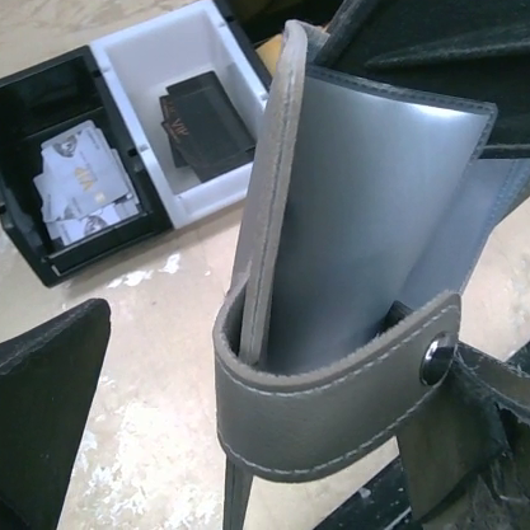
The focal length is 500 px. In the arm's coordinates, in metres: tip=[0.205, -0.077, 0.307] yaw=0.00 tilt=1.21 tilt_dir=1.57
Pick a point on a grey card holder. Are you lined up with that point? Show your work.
Grey card holder: at (356, 212)
Where the gripper would land if it went straight down: (244, 312)
Offset right in the image ≈ 0.028 m
Offset up in the image ≈ 0.014 m
Image right, in the arm's axes = (cos(yaw), sin(yaw)) = (cos(0.00), sin(0.00)) = (1.000, 0.000)
Image up, in the arm's axes = (-sin(yaw), cos(yaw)) = (0.000, 1.000)
Move = offset right · image right + offset up · image up = 0.028 · (1.000, 0.000) + 0.014 · (0.000, 1.000) = (0.028, 0.014) m
New position = tip + move = (0.205, -0.077) + (0.028, 0.014) = (0.233, -0.063) m
Length of the move = √(0.028² + 0.014²) = 0.031 m
Lined up (within 0.02 m)? 0.031 ≥ 0.02, so no
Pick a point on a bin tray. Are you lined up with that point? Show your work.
Bin tray: at (145, 47)
Where the gripper would land if it went straight down: (244, 312)
Offset right in the image ≈ -0.111 m
Offset up in the image ≈ 0.300 m
Image right, in the arm's axes = (cos(yaw), sin(yaw)) = (cos(0.00), sin(0.00)) = (1.000, 0.000)
Image up, in the arm's axes = (-sin(yaw), cos(yaw)) = (0.000, 1.000)
Move = offset right · image right + offset up · image up = -0.111 · (1.000, 0.000) + 0.300 · (0.000, 1.000) = (-0.111, 0.300) m
New position = tip + move = (0.205, -0.077) + (-0.111, 0.300) = (0.094, 0.223) m
Length of the move = √((-0.111)² + 0.300²) = 0.320 m
Lined up (within 0.02 m)? 0.320 ≥ 0.02, so no
